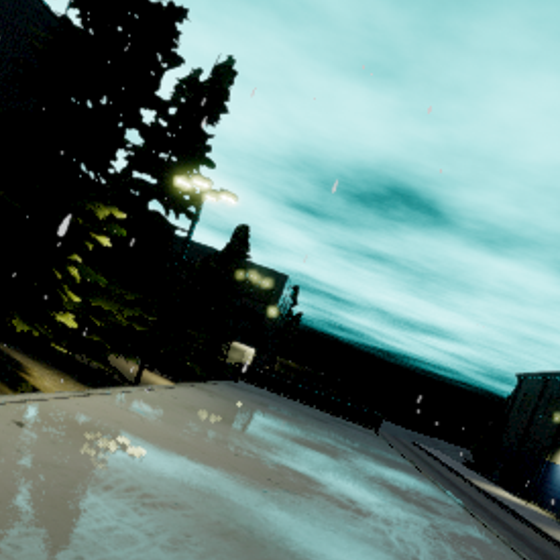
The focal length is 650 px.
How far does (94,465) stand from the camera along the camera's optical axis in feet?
6.23

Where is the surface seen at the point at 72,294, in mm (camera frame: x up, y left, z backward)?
(-791, 8202, -25679)

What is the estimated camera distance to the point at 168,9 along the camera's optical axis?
77.5 ft

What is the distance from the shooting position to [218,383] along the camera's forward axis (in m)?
7.91

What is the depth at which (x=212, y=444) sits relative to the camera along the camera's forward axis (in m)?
3.10

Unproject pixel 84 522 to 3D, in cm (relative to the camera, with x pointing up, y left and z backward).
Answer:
(-55, 44, -137)

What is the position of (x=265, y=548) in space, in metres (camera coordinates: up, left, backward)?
(-0.74, 0.04, -1.68)

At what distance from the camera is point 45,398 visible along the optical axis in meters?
2.67

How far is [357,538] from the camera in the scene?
7.26ft

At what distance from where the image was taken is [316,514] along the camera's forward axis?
2374 millimetres

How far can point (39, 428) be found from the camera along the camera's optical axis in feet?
6.93

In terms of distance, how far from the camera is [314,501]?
8.54 feet

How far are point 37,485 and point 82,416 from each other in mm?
1119
